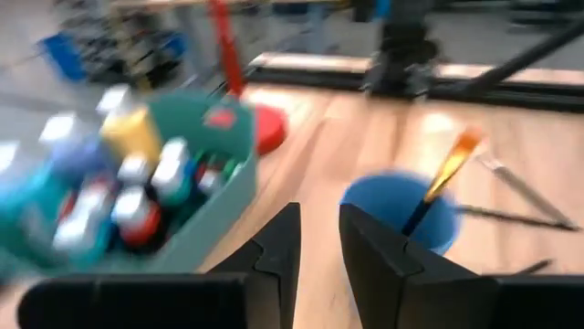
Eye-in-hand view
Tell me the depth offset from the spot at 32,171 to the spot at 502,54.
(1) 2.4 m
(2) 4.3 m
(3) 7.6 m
(1)
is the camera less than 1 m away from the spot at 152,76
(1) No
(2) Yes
(1)
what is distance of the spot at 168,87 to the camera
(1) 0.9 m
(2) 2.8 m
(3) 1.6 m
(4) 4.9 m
(2)
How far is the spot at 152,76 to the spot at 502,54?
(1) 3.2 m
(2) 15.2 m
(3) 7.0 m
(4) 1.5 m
(1)
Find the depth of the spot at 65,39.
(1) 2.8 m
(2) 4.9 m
(1)
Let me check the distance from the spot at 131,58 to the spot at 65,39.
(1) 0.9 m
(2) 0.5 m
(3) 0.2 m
(1)
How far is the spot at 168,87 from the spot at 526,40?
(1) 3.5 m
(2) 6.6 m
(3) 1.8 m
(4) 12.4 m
(1)
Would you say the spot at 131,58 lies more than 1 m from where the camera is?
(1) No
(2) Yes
(2)
